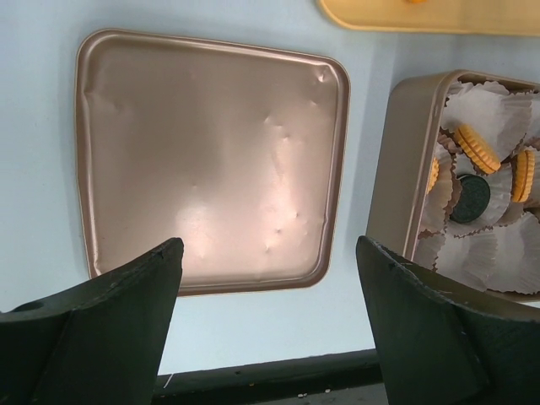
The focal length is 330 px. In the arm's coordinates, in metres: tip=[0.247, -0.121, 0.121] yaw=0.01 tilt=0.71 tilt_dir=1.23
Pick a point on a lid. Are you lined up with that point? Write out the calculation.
Lid: at (202, 152)
Spot straight below the gripper: (229, 198)
Offset right in the image ≈ -0.019 m
Offset up in the image ≈ 0.036 m
Image right, in the arm's axes = (cos(yaw), sin(yaw)) = (cos(0.01), sin(0.01)) = (1.000, 0.010)
Image up, in the arm's axes = (-sin(yaw), cos(yaw)) = (-0.010, 1.000)
Move = offset right · image right + offset up · image up = -0.019 · (1.000, 0.010) + 0.036 · (-0.010, 1.000) = (-0.019, 0.036) m
Goal = tip + move = (0.247, -0.121) + (-0.019, 0.036) = (0.228, -0.085) m
Distance to move = √((-0.019)² + 0.036²) = 0.041 m
Lined up (within 0.02 m)? 0.041 ≥ 0.02, so no
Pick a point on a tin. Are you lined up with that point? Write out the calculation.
Tin: at (409, 152)
Spot straight below the gripper: (229, 198)
Offset right in the image ≈ 0.131 m
Offset up in the image ≈ 0.034 m
Image right, in the arm's axes = (cos(yaw), sin(yaw)) = (cos(0.01), sin(0.01)) = (1.000, 0.010)
Image up, in the arm's axes = (-sin(yaw), cos(yaw)) = (-0.010, 1.000)
Move = offset right · image right + offset up · image up = 0.131 · (1.000, 0.010) + 0.034 · (-0.010, 1.000) = (0.131, 0.035) m
Goal = tip + move = (0.247, -0.121) + (0.131, 0.035) = (0.378, -0.086) m
Distance to move = √(0.131² + 0.035²) = 0.136 m
Lined up (within 0.02 m)? 0.136 ≥ 0.02, so no
